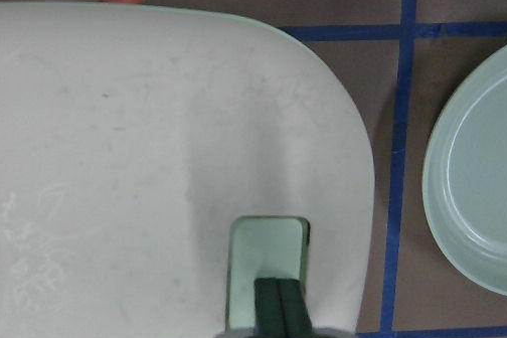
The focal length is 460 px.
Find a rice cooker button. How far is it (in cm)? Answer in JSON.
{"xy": [264, 245], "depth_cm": 14.9}
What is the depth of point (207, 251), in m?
0.147
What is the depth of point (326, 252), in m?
0.153
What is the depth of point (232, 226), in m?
0.145
